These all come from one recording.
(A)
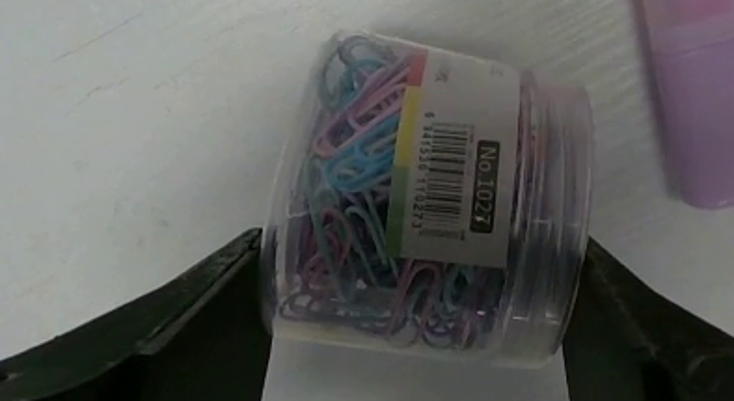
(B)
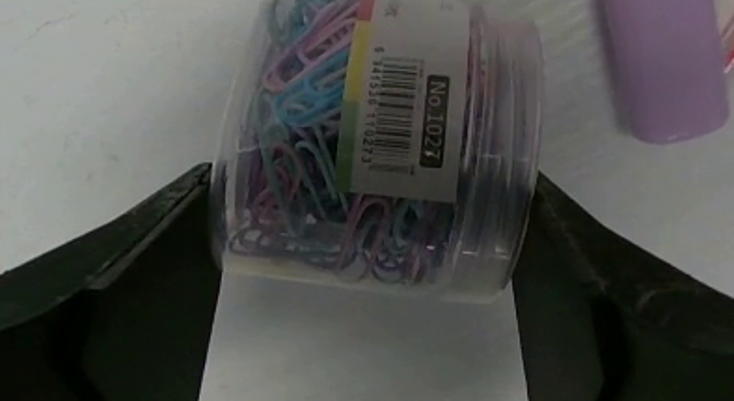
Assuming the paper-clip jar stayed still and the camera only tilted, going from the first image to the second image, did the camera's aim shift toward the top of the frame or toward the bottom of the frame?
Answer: toward the bottom of the frame
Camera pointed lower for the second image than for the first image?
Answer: yes
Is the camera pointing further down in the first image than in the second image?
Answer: no
